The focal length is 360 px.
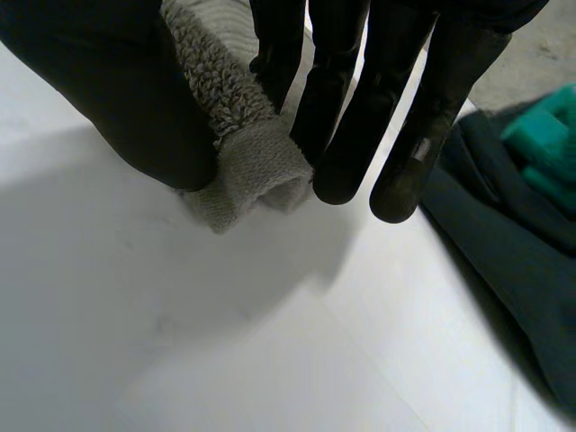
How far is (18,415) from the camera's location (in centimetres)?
7.1

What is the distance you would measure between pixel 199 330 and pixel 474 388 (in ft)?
0.442

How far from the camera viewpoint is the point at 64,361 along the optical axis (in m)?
0.080

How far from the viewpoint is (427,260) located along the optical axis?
0.194 m

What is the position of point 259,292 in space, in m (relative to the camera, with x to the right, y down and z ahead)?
(-0.009, 0.027, 0.121)

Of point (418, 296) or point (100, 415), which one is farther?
point (418, 296)

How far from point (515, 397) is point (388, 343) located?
0.286ft

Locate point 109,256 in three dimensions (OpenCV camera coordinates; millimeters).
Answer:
(-49, 12, 98)

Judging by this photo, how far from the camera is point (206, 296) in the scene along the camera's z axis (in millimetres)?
109

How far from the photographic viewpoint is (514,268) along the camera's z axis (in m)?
0.190

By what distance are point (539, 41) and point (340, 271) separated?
1.766 feet

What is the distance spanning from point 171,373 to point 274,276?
49 mm

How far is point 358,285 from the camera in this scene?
0.152 meters

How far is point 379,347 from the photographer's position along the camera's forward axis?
0.461 feet

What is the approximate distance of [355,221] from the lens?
0.577 ft

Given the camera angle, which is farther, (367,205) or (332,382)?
(367,205)

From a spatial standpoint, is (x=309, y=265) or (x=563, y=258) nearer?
(x=309, y=265)
